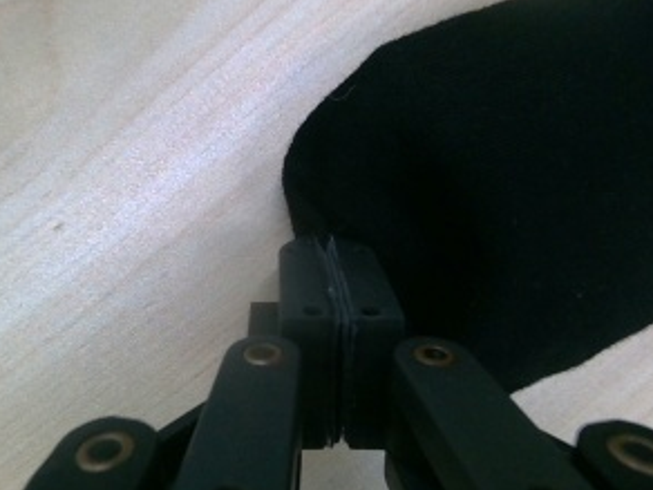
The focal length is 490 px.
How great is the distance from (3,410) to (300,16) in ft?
0.38

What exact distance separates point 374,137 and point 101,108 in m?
0.06

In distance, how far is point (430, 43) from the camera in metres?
0.12

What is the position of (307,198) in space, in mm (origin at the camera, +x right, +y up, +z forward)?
(-4, 9, 97)

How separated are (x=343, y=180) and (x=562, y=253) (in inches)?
1.86

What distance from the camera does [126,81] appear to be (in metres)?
0.11

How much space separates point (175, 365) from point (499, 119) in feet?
0.30

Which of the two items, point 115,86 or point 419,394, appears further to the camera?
point 115,86

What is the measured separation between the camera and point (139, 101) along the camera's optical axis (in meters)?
0.11

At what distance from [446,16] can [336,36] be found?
2.8 cm

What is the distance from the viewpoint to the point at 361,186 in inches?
3.88

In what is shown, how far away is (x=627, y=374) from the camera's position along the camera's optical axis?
0.13m

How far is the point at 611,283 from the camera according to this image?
0.350 feet

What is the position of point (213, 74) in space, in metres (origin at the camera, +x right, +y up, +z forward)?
(-0.027, 0.040, 0.112)

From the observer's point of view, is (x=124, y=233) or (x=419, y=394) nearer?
(x=419, y=394)

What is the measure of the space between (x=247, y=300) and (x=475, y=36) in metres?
0.09

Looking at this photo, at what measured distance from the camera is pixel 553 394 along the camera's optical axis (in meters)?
0.12

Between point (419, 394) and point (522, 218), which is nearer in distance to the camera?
point (419, 394)

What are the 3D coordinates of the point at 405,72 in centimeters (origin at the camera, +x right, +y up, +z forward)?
(1.6, 3.5, 10.2)

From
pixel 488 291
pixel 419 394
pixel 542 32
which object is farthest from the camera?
pixel 542 32

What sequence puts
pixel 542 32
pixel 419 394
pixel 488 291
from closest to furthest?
pixel 419 394 → pixel 488 291 → pixel 542 32

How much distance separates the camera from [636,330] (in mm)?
127

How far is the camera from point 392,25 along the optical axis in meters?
0.12
